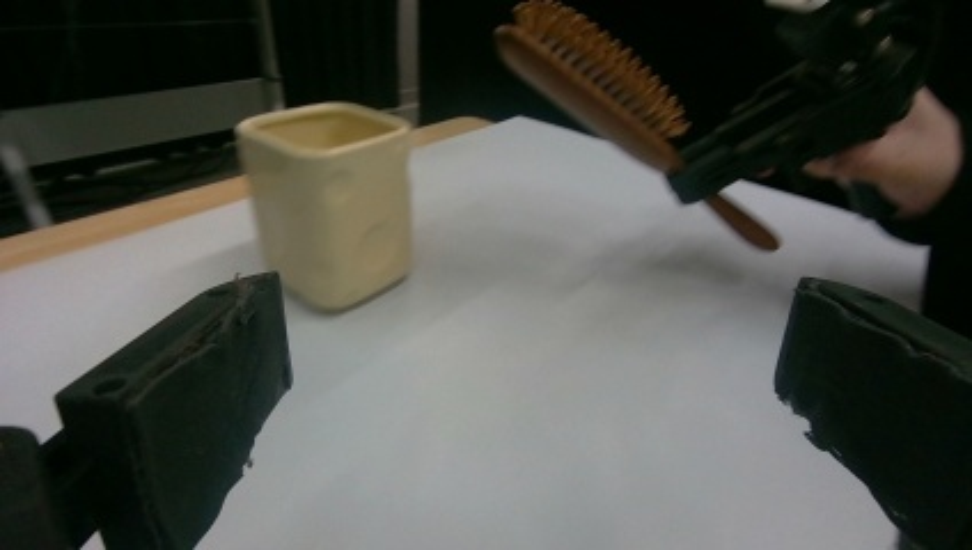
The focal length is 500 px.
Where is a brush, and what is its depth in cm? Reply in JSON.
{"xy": [606, 85], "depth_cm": 29.3}
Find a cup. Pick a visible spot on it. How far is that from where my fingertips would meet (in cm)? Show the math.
Where the fingertips would meet: pixel (528, 308), depth ≈ 11.4 cm
Cup: pixel (328, 200), depth ≈ 27.5 cm
Forward = object depth − fingertip depth = 27.5 − 11.4 = 16.1 cm
Right of the fingertips ≈ -9.6 cm
Down from the fingertips ≈ -4.9 cm
Straight-line distance = √(forward² + right² + down²) = √(16.1² + (-9.6)² + (-4.9)²) = 19.4 cm
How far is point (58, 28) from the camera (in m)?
1.348
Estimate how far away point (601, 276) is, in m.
0.386
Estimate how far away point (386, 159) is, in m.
0.294
